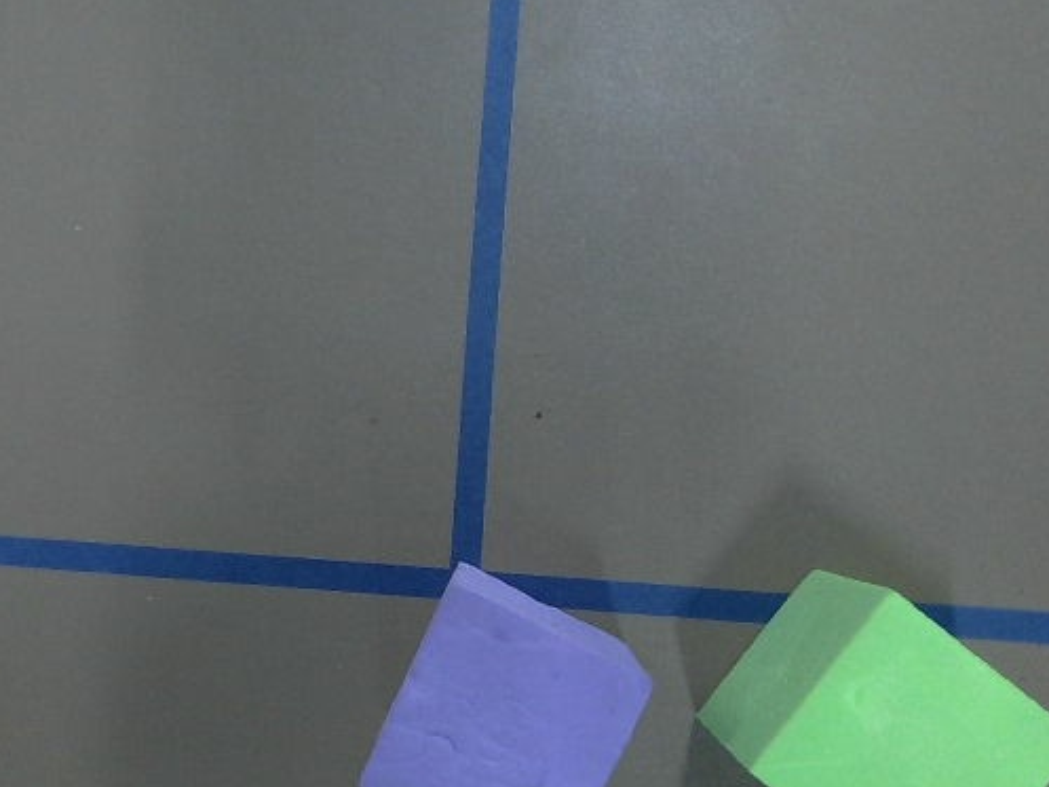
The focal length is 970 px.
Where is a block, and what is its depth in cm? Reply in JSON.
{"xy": [516, 709], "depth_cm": 25.9}
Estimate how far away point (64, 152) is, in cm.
34.0
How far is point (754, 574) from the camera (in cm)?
31.2
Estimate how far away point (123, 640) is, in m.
0.327
